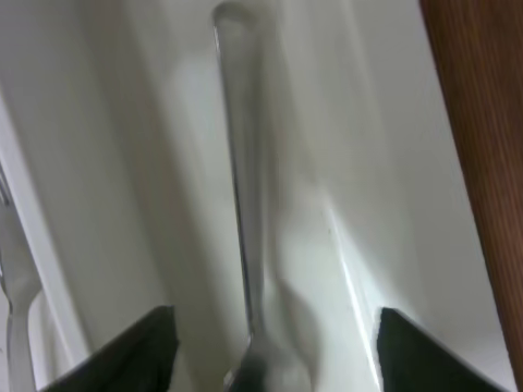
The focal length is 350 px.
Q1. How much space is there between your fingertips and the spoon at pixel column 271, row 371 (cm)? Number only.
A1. 5.8

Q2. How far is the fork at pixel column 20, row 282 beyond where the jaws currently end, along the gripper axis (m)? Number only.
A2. 0.036

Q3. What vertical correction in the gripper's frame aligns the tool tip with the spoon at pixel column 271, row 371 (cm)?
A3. down 5.1

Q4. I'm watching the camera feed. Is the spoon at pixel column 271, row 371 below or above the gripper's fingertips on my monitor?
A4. below

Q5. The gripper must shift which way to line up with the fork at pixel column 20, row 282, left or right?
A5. left

